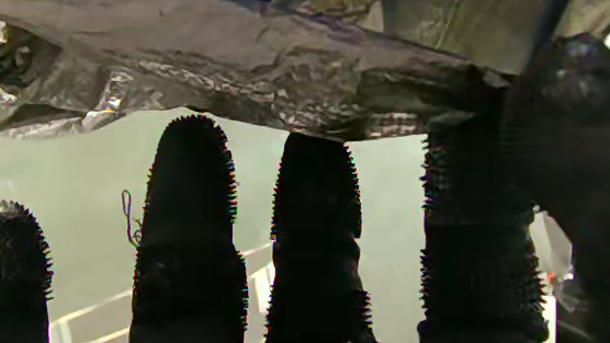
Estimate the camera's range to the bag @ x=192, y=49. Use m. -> 0.093 m
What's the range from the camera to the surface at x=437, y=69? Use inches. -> 3.6 in
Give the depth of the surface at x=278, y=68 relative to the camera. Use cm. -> 9.3 cm
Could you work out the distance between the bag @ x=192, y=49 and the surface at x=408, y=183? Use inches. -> 33.6 in
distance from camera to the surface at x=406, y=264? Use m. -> 0.948 m
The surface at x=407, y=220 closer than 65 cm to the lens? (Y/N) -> N
